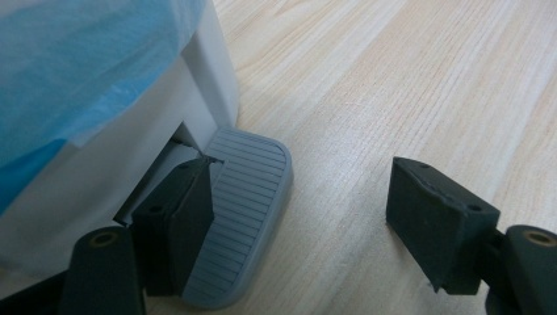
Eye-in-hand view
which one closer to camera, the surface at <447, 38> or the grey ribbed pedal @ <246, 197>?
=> The grey ribbed pedal @ <246, 197> is the nearer one.
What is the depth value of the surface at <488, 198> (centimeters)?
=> I'd say 10.9 centimeters.
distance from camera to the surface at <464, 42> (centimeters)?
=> Its depth is about 15.5 centimeters.
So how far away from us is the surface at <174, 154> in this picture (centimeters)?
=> Roughly 10.2 centimeters from the viewpoint.
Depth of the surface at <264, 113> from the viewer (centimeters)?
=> The depth is 14.8 centimeters.
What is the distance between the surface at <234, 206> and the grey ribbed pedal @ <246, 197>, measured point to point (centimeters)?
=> 0.6 centimeters or so.
